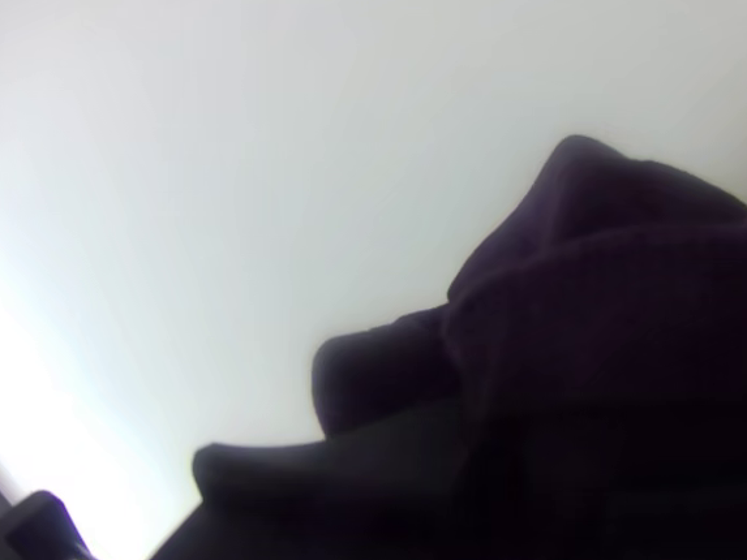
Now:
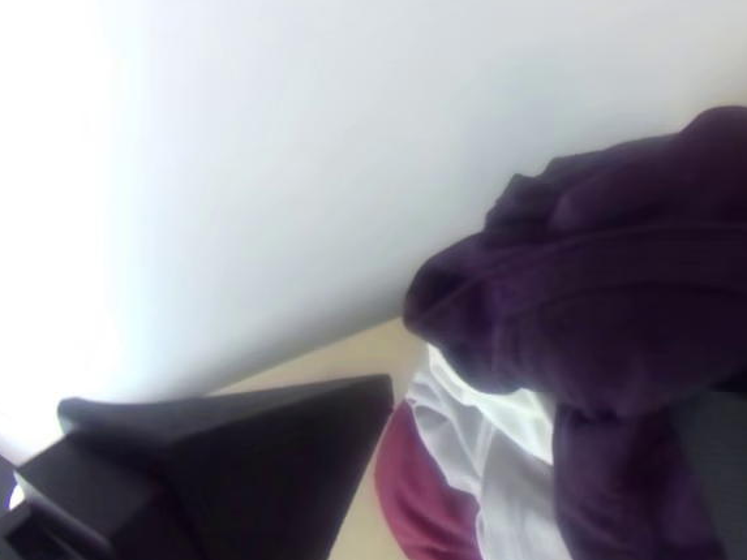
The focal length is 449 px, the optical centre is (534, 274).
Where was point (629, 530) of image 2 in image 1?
moved
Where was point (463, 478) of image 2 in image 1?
out of view
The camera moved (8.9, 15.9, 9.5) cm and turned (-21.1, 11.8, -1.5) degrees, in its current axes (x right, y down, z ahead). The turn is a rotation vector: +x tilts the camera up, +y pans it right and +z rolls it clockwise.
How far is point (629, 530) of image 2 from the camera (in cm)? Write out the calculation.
In image 1: it moved, so can't triangulate
Depth ~ 9.6 cm
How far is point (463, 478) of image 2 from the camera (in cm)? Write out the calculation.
In image 1: out of view, so can't triangulate
Depth ~ 22.6 cm
